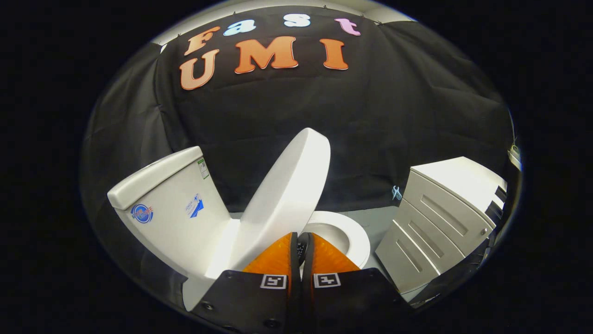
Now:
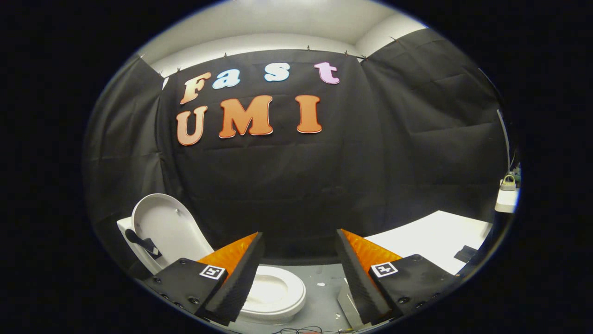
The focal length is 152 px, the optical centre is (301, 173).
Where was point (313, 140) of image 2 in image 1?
[340, 76]
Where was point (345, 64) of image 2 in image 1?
[363, 23]
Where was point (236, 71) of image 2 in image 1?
[250, 21]
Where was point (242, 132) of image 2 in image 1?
[262, 66]
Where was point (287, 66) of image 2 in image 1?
[307, 16]
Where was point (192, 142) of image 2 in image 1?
[201, 84]
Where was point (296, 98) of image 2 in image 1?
[321, 40]
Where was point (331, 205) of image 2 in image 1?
[358, 142]
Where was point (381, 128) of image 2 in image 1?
[402, 77]
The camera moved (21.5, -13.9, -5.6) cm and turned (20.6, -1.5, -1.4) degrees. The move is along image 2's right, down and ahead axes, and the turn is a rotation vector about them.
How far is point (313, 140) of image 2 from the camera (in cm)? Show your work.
Match in image 1: (340, 76)
Lens distortion: too large to triangulate
Depth by eye ≈ 104.0 cm
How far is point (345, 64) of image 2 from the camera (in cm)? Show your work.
Match in image 1: (363, 23)
Lens distortion: too large to triangulate
Depth by eye ≈ 101.7 cm
